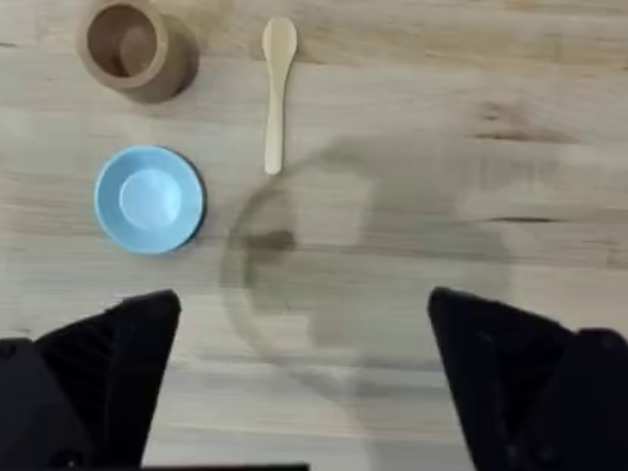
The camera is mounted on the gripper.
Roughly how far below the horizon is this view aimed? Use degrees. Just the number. 85
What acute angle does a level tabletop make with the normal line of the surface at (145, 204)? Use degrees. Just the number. 89
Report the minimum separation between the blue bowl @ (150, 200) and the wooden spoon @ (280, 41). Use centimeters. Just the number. 4.7
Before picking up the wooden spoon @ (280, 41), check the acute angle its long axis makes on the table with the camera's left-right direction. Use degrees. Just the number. 90
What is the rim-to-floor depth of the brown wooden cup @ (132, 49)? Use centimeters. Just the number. 4.9
